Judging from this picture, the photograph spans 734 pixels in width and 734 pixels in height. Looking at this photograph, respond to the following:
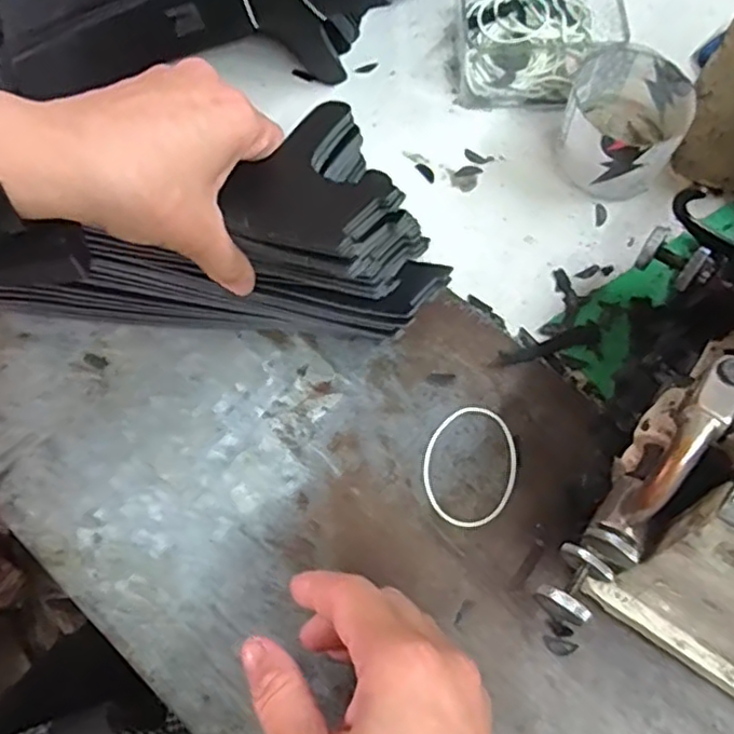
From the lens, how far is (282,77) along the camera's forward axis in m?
0.464

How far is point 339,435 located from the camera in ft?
1.196

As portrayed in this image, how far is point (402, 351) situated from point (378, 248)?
0.080 meters

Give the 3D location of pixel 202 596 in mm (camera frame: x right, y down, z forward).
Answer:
(-80, 111, 336)

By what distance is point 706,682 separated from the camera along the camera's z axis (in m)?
0.314

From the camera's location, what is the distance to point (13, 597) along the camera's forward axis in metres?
0.852

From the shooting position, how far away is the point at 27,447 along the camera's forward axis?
363mm

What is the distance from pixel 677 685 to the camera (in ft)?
1.038

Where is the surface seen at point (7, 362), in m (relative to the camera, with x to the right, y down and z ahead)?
(-0.199, -0.003, 0.383)

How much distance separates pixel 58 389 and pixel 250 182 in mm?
161

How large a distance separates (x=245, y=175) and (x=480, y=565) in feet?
0.714

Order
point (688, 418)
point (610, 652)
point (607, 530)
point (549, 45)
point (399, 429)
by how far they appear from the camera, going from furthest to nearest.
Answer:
point (549, 45), point (399, 429), point (610, 652), point (607, 530), point (688, 418)

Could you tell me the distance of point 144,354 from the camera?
1.253 feet

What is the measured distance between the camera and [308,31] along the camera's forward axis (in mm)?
441

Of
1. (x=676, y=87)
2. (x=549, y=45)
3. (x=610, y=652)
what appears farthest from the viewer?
(x=549, y=45)

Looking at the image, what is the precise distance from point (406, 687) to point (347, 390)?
18.3cm

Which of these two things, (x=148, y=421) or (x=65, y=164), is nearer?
(x=65, y=164)

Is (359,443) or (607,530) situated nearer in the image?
(607,530)

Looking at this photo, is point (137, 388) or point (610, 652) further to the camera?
point (137, 388)

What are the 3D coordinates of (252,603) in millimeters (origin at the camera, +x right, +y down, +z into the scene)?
(-55, 114, 334)

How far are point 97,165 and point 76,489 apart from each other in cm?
18.1

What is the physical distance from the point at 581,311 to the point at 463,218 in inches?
3.50

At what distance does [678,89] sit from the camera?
1.316 feet
